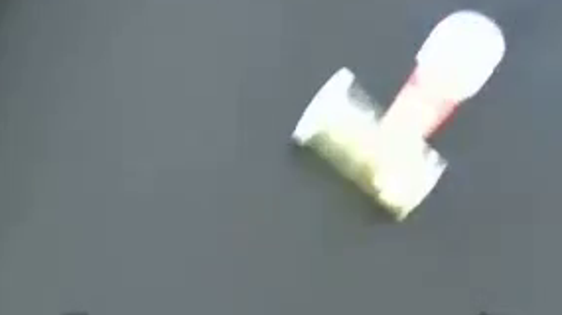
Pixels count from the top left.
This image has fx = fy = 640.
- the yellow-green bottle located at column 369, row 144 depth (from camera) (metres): 0.288
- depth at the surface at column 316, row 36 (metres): 0.320
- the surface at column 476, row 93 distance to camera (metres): 0.325
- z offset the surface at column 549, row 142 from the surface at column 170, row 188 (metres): 0.052
